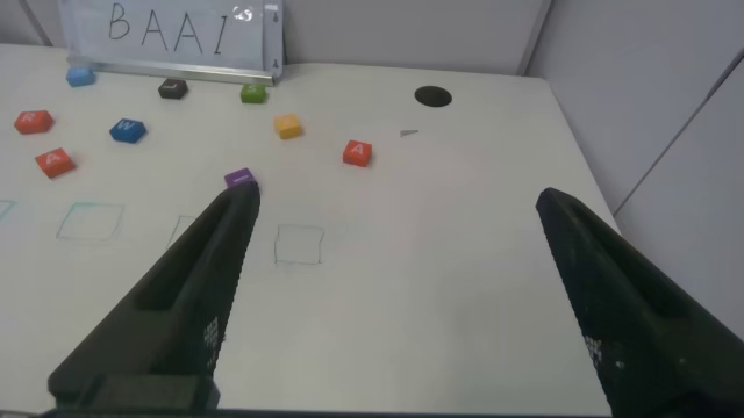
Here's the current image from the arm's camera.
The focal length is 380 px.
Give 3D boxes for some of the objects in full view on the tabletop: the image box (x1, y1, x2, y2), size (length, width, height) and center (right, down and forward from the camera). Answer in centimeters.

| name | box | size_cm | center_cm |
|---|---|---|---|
| red letter block | [343, 140, 372, 167] | [3.2, 3.0, 1.6] | [-1.8, -6.8, 48.6] |

